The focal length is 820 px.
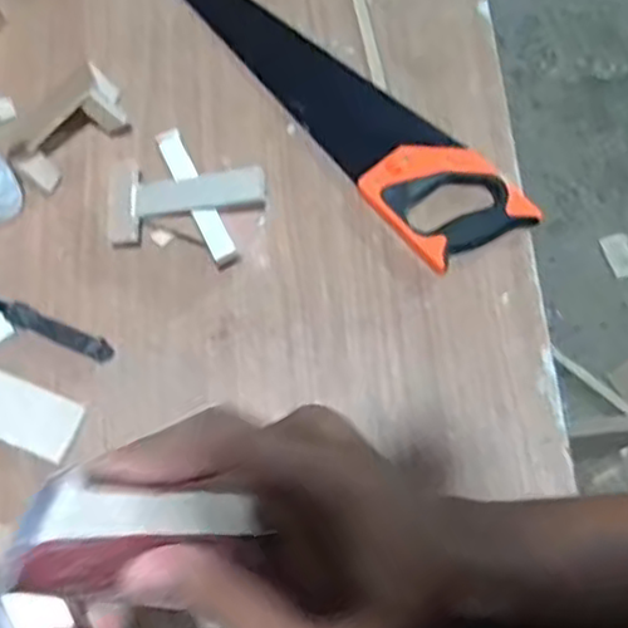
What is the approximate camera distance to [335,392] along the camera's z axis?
747 millimetres

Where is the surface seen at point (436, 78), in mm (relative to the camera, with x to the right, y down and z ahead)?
(127, -245, 841)

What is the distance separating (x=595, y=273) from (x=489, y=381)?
895 mm

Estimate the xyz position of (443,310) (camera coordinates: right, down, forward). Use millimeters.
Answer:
(123, -3, 771)

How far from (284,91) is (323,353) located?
0.925 feet

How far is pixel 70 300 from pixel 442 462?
376 mm

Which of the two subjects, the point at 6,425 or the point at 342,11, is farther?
the point at 342,11

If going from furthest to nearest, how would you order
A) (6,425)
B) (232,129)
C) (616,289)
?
(616,289)
(232,129)
(6,425)

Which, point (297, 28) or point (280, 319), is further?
point (297, 28)

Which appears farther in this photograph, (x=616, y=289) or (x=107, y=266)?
(x=616, y=289)

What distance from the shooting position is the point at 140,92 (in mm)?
844

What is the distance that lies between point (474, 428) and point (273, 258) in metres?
0.247

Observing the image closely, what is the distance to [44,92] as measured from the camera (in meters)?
0.841

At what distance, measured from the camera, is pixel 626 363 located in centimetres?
150.3

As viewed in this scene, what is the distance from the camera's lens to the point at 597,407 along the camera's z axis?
1.466 m

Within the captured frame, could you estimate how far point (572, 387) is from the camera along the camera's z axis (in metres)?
1.474

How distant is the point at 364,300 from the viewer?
0.775 m

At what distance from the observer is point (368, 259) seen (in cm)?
78.7

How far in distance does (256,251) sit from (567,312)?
0.891m

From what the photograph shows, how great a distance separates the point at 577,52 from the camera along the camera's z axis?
166.6 cm

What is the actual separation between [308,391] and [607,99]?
1199mm

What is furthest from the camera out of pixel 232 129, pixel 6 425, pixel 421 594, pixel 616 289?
pixel 616 289

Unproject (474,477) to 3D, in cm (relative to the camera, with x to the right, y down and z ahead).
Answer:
(14.1, 14.4, 72.4)
